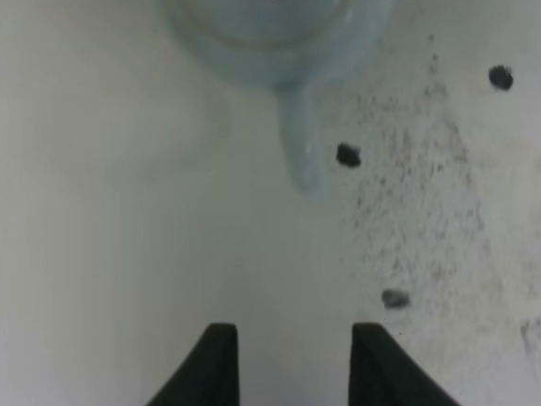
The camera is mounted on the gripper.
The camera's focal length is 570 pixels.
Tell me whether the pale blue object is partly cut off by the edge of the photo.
Yes, it is cut off by the top edge.
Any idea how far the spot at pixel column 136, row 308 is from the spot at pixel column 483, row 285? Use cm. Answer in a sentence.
The distance separating the spot at pixel column 136, row 308 and the spot at pixel column 483, row 285 is roughly 14.4 cm.
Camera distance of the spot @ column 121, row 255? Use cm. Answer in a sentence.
The scene depth at the spot @ column 121, row 255 is 24.2 cm.
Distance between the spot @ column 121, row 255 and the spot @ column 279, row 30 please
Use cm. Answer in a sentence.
The Euclidean distance from the spot @ column 121, row 255 to the spot @ column 279, row 30 measures 11.3 cm.
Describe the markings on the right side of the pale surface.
It is scattered with fine dark specks and smudges.
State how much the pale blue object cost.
Can't tell from the photo.
